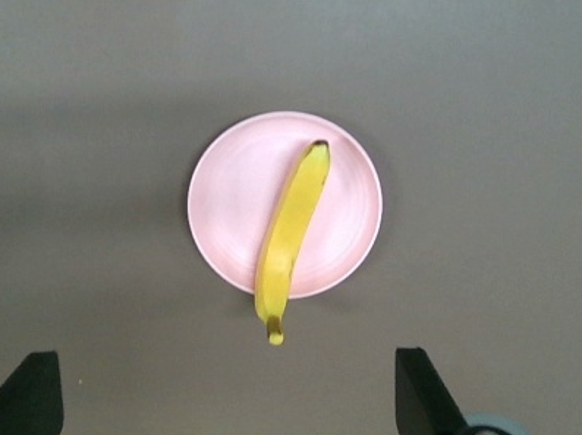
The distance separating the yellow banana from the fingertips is 40.4 cm.
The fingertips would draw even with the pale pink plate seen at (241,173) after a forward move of 42.5 cm.
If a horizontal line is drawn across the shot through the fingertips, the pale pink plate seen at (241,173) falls above it.
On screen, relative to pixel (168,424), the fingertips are higher.
